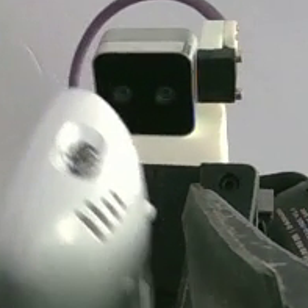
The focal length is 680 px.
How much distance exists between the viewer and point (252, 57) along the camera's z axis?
0.858 m

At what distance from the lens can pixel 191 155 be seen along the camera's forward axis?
28.9cm

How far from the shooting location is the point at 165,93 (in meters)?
0.281

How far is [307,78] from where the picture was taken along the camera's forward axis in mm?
850

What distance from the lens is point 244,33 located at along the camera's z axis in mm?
859

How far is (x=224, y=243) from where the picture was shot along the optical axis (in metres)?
0.114

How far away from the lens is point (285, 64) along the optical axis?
0.853m

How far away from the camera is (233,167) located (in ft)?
0.853

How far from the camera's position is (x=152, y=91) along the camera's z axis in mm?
281
